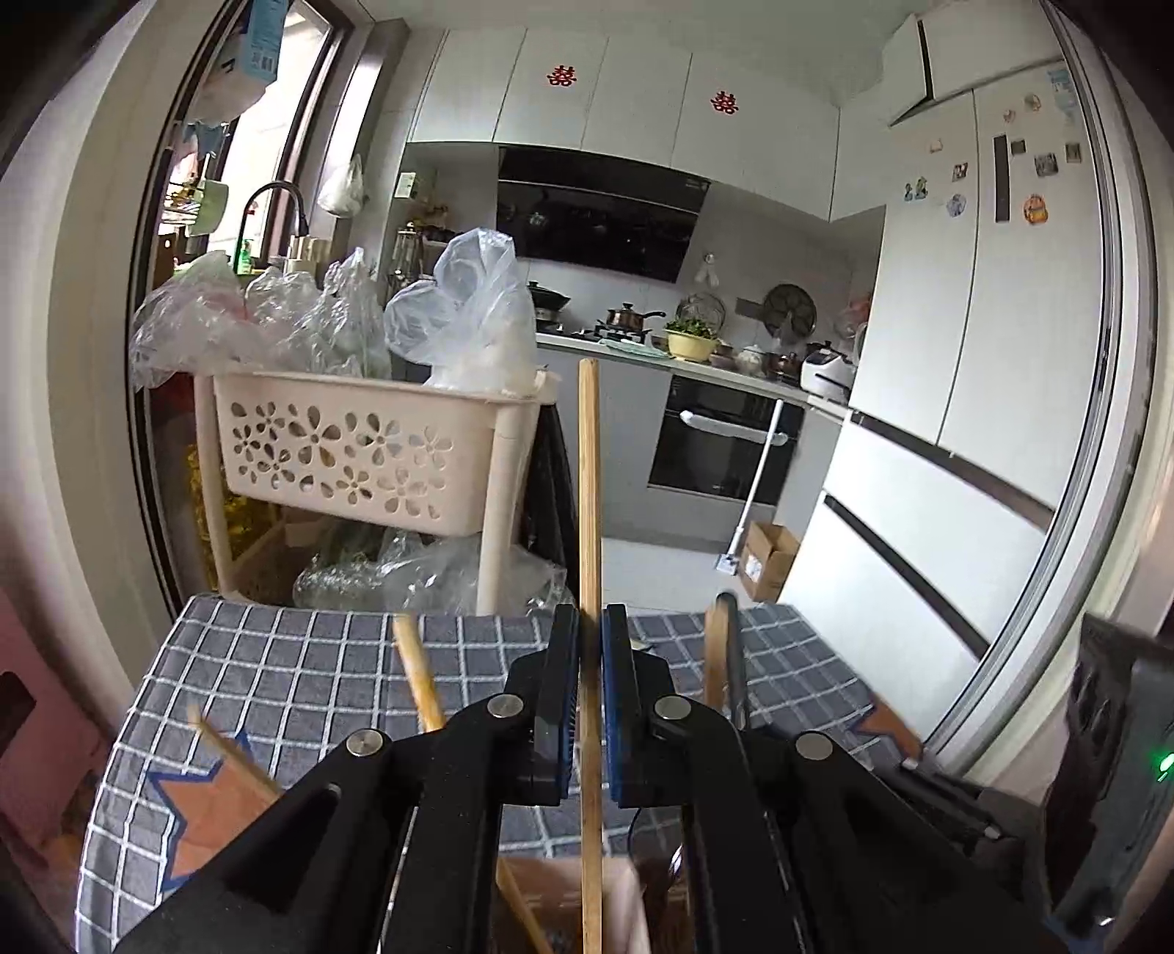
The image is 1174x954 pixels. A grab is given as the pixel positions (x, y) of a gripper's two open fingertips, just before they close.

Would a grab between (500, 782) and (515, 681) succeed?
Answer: No

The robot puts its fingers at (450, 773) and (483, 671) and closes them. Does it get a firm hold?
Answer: No

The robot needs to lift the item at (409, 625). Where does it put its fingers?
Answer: [[376, 714], [459, 691]]

